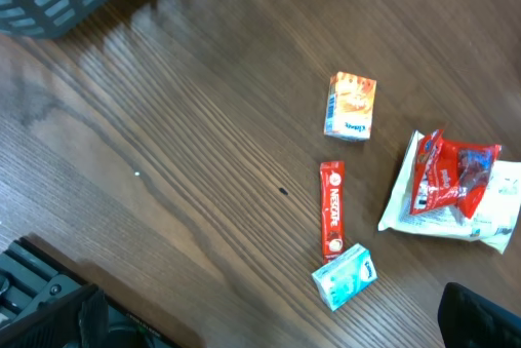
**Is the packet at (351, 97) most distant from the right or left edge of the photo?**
left

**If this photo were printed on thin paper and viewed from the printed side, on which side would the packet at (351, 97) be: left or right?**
right

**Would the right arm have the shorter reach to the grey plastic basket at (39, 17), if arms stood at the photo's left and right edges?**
no

